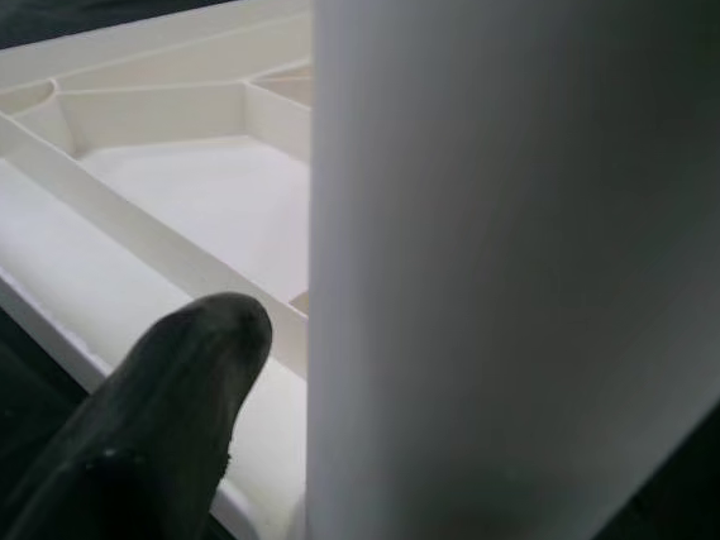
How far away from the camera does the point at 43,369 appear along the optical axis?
0.160 metres

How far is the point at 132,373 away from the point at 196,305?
2.0 centimetres

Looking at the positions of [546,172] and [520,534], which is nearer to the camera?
[546,172]

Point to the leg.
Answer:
(535, 251)

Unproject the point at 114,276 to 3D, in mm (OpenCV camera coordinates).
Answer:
(-84, 2, 175)

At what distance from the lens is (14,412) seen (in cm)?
15.1

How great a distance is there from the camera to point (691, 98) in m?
0.040

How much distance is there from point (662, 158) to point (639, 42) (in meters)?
0.011

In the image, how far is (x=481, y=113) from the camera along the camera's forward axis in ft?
0.142

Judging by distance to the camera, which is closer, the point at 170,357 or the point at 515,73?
the point at 515,73

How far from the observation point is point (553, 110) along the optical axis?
4.2cm

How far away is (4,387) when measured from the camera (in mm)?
156

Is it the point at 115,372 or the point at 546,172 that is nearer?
the point at 546,172

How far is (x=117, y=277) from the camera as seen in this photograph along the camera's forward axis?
174 millimetres

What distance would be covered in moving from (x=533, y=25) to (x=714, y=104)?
0.017 meters

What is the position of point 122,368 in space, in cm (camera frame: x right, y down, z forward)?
(-3.1, 1.3, 6.8)

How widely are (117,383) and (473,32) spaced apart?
0.189ft

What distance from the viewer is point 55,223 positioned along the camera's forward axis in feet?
0.640
